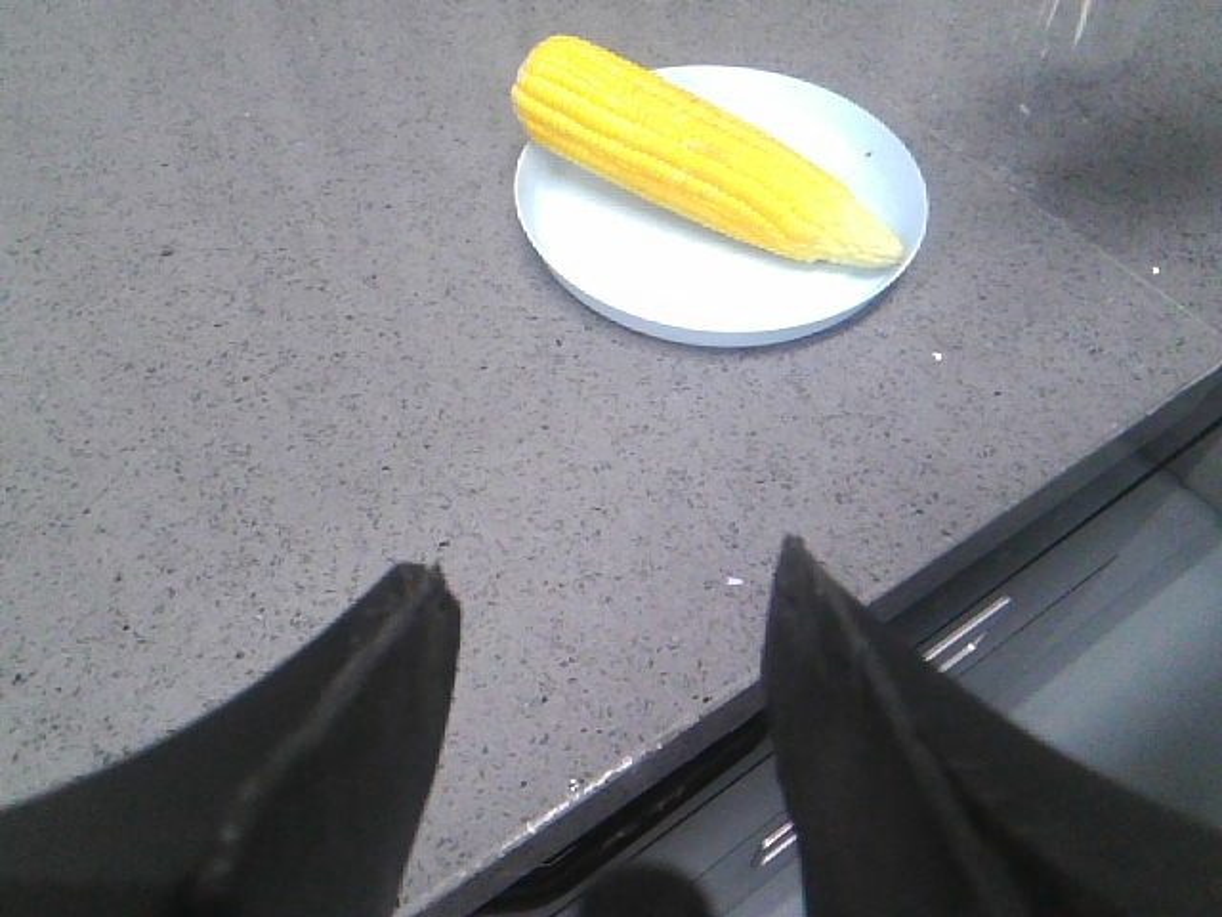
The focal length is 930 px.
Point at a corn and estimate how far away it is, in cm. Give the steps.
Pixel: (587, 104)
Endpoints: (520, 68), (894, 263)
Apparent size = √((894 - 520)² + (263 - 68)²) = 422 px
True size ≈ 18.1 cm
Distance from the camera = focal length · true size / apparent size = 930 · 18.1 / 422 = 39.9 cm
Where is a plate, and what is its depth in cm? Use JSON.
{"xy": [655, 272], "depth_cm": 40.9}
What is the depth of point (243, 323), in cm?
39.5
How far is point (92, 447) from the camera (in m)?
0.354
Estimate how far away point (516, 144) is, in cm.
47.3
